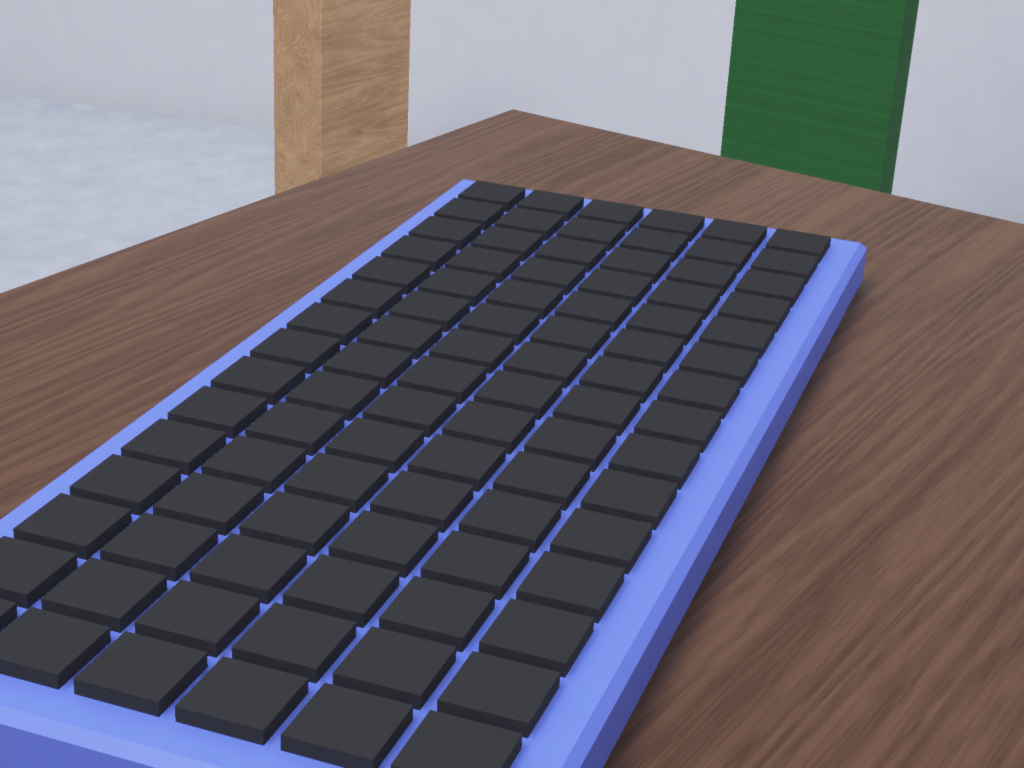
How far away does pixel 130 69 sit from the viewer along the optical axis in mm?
3921

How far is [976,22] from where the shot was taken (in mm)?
3350

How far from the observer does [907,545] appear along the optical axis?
1.235 ft

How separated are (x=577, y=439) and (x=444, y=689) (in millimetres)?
96

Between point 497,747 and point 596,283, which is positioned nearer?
point 497,747

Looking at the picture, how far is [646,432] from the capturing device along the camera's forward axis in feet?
1.26

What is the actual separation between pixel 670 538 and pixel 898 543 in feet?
0.20

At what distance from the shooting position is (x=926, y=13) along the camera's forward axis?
3.37m

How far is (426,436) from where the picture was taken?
381mm

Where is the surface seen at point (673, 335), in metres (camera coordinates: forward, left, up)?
(0.436, -0.040, 0.012)

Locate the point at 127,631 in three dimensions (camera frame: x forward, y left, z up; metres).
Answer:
(0.300, 0.066, -0.043)

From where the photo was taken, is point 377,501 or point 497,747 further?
point 377,501

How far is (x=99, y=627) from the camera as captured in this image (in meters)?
0.30

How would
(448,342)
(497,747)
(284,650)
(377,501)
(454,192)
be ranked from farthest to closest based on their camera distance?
(454,192), (448,342), (377,501), (284,650), (497,747)

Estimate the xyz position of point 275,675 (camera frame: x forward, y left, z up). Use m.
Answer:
(0.290, 0.039, -0.049)

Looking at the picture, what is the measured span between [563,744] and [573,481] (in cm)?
8.7

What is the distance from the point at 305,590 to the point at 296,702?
0.105 ft

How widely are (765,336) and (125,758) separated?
21.5 centimetres

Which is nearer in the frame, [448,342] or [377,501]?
[377,501]

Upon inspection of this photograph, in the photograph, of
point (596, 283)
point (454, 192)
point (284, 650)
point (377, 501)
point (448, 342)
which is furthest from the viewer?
point (454, 192)

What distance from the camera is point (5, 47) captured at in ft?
13.10

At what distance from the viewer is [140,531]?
0.33m

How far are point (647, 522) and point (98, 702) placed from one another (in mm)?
116
